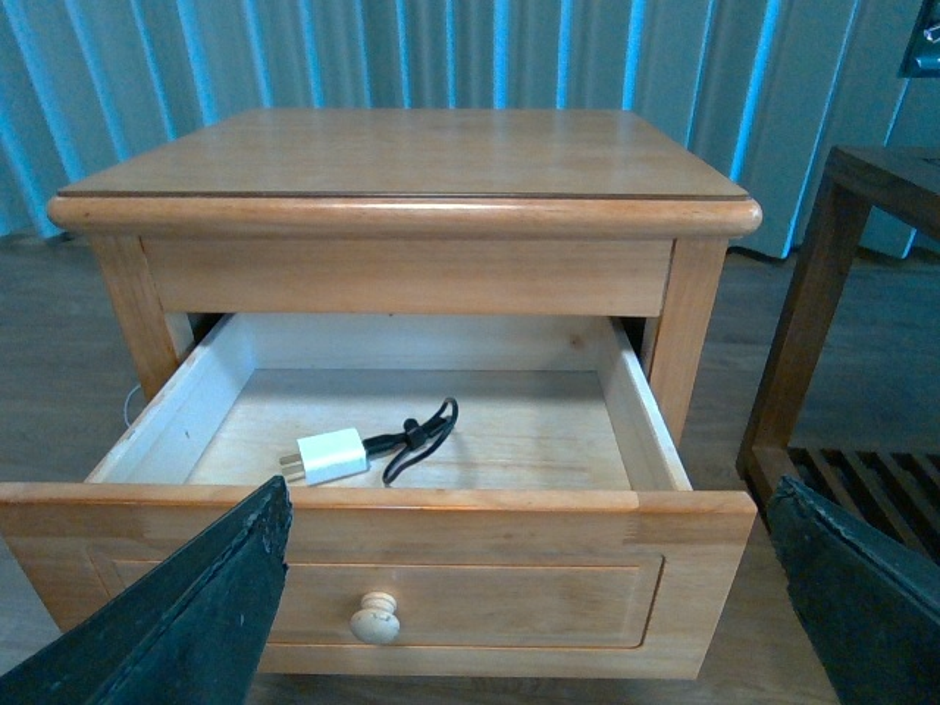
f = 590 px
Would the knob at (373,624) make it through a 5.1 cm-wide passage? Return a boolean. true
